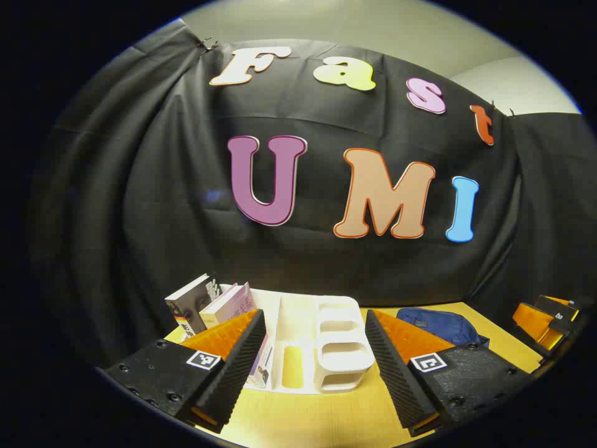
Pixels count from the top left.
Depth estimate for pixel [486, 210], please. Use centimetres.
Around 48.5 centimetres.
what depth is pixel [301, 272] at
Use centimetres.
I'd estimate 63.8 centimetres.
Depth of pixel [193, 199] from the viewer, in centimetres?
The camera is 59.4 centimetres from pixel [193, 199].
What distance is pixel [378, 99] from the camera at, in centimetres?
Maybe 50.3 centimetres.
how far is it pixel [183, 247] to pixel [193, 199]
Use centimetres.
About 18.8 centimetres, straight-line.
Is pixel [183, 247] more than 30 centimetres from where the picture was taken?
Yes.
